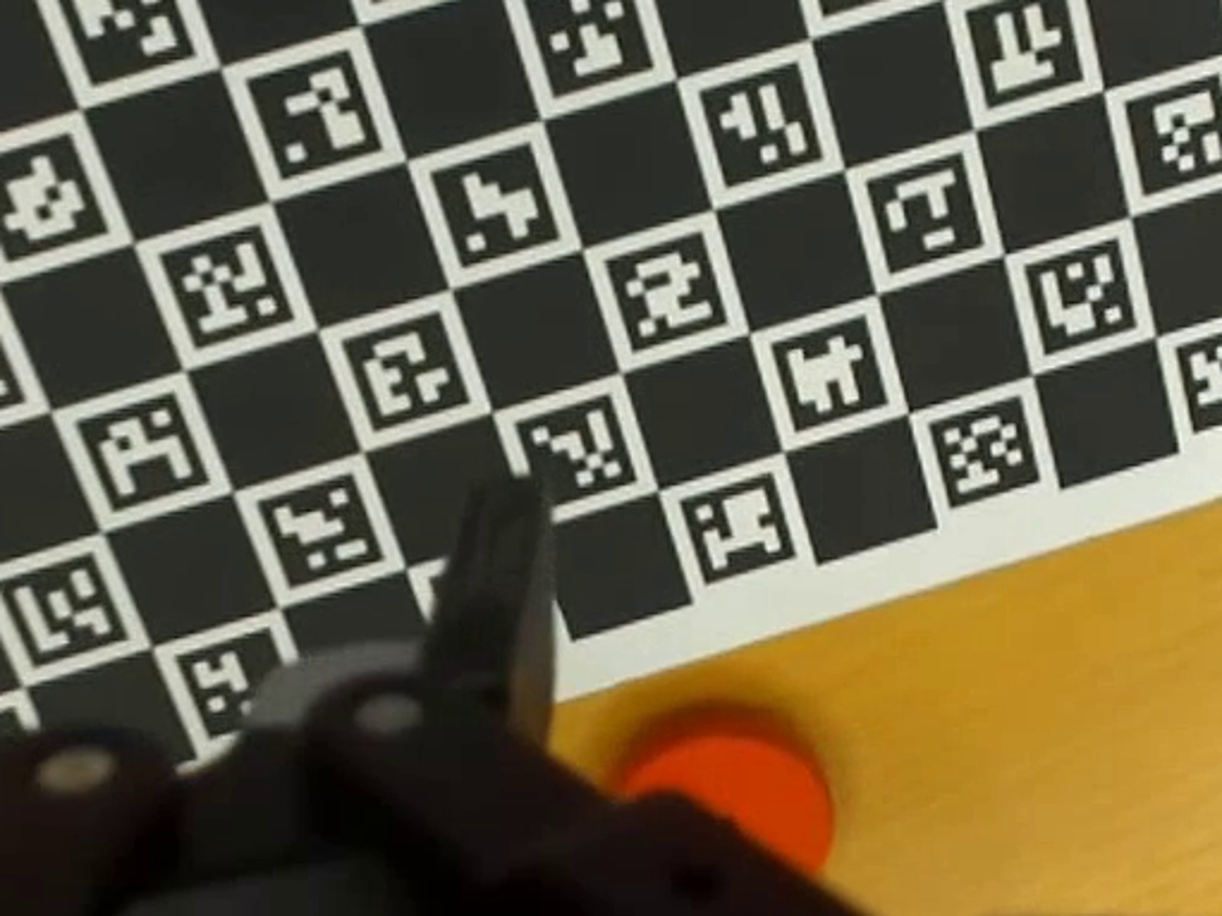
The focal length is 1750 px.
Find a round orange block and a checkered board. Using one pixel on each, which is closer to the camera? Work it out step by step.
Round orange block: pixel (718, 756), depth ≈ 27.6 cm
Checkered board: pixel (89, 44), depth ≈ 23.9 cm
Comparison: 23.9 < 27.6
Answer: checkered board
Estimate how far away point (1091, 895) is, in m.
0.301
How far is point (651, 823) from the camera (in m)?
0.096
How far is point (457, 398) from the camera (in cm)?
25.9
